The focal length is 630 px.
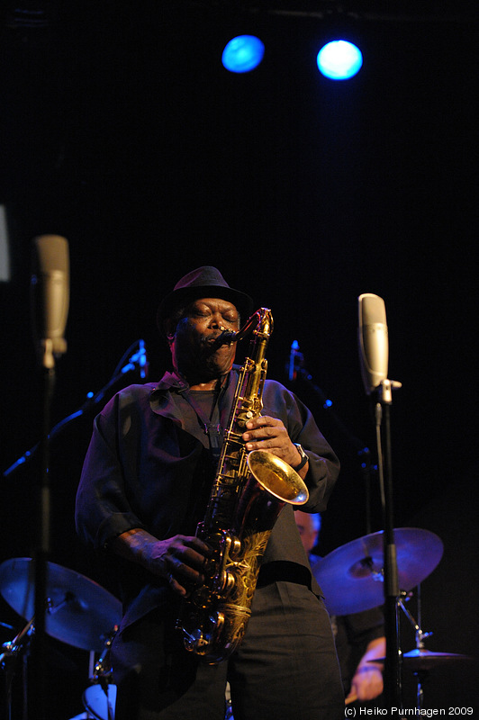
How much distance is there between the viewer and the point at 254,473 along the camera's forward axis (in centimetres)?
288

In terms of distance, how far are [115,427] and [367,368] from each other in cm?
134

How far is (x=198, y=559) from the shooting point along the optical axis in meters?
2.65

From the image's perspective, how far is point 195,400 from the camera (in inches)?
136

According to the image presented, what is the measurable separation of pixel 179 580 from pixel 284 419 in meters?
1.02

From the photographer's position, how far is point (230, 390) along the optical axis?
3.49 m

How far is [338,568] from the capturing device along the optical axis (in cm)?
462

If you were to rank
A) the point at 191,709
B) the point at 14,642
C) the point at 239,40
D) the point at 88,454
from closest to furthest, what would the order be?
the point at 191,709 → the point at 88,454 → the point at 14,642 → the point at 239,40

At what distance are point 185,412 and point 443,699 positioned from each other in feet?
14.2

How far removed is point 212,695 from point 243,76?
5333mm

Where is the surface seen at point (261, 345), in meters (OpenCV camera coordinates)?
(0.12, -0.08, 3.55)

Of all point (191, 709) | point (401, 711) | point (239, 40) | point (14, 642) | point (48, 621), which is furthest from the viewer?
point (239, 40)

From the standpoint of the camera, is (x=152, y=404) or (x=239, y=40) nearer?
(x=152, y=404)

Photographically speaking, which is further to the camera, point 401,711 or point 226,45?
point 226,45

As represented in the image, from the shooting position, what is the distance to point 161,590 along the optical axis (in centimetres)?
277

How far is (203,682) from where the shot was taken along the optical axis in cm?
262

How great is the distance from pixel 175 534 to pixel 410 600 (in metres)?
4.04

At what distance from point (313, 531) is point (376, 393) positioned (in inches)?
146

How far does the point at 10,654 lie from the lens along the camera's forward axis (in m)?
3.95

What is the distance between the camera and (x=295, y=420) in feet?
10.9

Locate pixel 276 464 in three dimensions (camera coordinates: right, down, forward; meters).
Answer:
(0.17, 0.49, 2.93)

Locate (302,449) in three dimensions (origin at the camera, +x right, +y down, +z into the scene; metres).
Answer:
(0.30, 0.43, 3.00)

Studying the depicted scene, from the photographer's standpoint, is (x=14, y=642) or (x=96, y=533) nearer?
(x=96, y=533)
